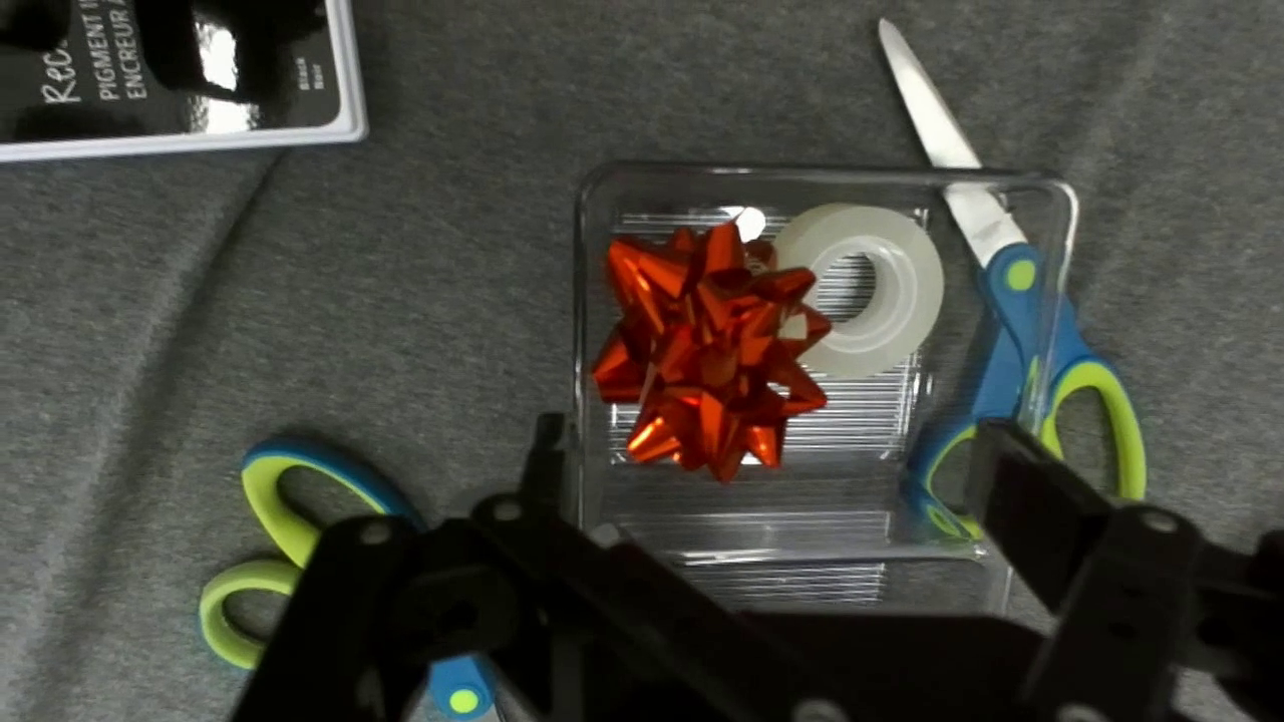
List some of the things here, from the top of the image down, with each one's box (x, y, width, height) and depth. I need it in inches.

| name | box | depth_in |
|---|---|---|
| black ink pad package | [0, 0, 367, 162] | 7.6 |
| blue green scissors | [880, 20, 267, 518] | 9.5 |
| clear plastic tray | [573, 163, 503, 450] | 10.4 |
| clear tape roll | [773, 204, 171, 174] | 8.8 |
| red gift bow | [593, 223, 238, 260] | 6.9 |
| blue green scissors | [199, 437, 295, 284] | 10.4 |

